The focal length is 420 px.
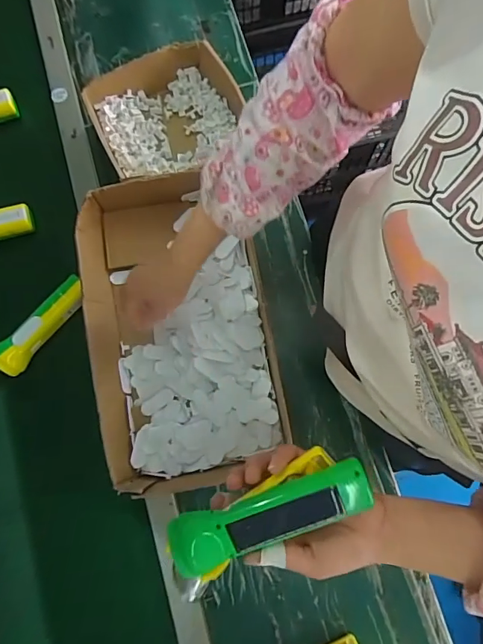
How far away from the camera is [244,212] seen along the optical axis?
16.94 inches

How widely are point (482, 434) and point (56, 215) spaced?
0.857 metres

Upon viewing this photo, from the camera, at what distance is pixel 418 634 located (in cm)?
54.8

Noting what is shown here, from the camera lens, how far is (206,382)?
58.2cm

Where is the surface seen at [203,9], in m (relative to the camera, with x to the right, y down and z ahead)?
(-0.066, -0.544, 0.737)

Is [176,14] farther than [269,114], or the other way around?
[176,14]

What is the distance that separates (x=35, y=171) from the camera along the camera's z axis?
0.811 meters

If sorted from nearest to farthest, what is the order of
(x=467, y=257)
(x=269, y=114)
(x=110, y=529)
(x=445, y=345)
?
(x=467, y=257) < (x=445, y=345) < (x=269, y=114) < (x=110, y=529)

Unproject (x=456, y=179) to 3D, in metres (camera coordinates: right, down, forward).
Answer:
(0.100, -0.066, 0.197)

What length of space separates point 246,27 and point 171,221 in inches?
45.43

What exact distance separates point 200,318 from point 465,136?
0.450m

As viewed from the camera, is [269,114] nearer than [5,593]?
Yes

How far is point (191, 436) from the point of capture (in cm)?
56.2

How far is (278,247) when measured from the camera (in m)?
0.653

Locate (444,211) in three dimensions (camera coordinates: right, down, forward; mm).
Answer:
(97, -53, 203)

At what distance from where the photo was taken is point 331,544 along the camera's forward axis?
13.51 inches

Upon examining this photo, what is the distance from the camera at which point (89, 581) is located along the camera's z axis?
62.6 centimetres

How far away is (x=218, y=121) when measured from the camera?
67.2cm

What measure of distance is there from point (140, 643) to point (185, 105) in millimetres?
792

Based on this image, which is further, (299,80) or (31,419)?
(31,419)

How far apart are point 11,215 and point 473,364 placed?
2.177 feet

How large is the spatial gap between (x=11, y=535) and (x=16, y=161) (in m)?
0.652

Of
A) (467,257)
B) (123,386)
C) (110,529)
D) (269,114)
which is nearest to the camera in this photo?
(467,257)
